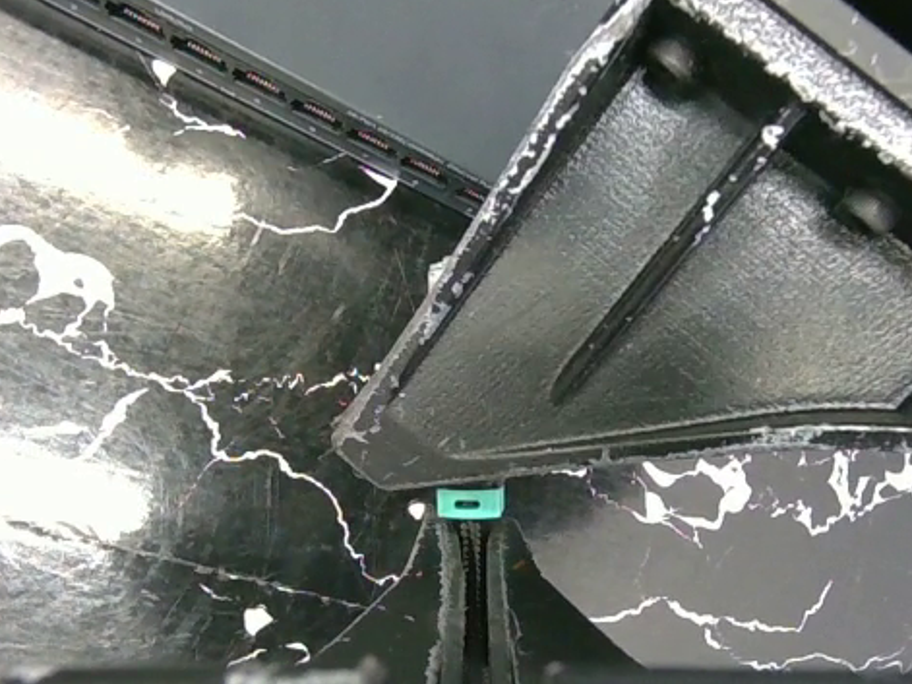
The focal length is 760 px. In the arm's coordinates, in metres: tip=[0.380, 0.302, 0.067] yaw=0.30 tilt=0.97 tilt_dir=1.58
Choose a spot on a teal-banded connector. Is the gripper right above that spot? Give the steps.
Teal-banded connector: at (454, 504)
Going straight down, the gripper lands at: (396, 518)
Gap right in the image ≈ -0.010 m (measured parallel to the ground, though from here the point appears right of the landing spot)
Gap up in the image ≈ 0.006 m
Image right, in the arm's axes = (cos(yaw), sin(yaw)) = (cos(0.30), sin(0.30)) = (0.955, 0.296)
Image up, in the arm's axes = (-sin(yaw), cos(yaw)) = (-0.296, 0.955)
Move = gap right × image right + gap up × image up = -0.010 × (0.955, 0.296) + 0.006 × (-0.296, 0.955) = (-0.011, 0.003) m
New position = tip + move = (0.380, 0.302) + (-0.011, 0.003) = (0.369, 0.305) m
Distance to move = √((-0.011)² + 0.003²) = 0.011 m
Lined up (within 0.02 m)? 0.011 < 0.02, so yes
